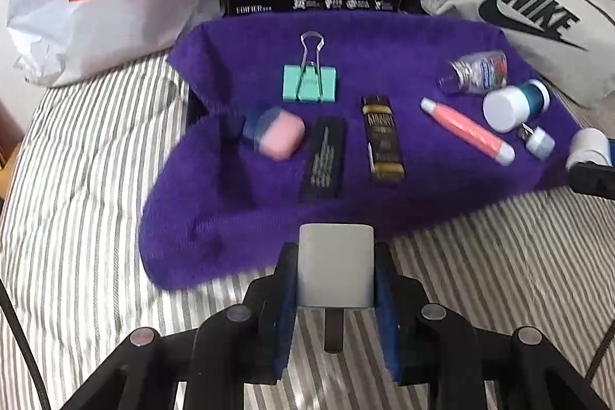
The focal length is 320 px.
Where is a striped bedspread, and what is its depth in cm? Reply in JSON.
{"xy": [556, 260], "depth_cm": 19.8}
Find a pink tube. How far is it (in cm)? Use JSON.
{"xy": [457, 123], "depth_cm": 24.7}
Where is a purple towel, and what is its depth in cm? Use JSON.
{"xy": [221, 208], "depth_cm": 15.5}
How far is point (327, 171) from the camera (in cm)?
20.2
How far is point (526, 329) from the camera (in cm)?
6.5
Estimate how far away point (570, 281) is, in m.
0.187
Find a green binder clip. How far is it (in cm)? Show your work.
Pixel: (308, 81)
Edge pixels: (285, 65), (333, 67)
Apparent size = √((333 − 285)² + (67 − 65)²) = 48 px
True size ≈ 3.8 cm
Depth = focal length × true size / apparent size = 320 × 3.8 / 48 = 25.3 cm
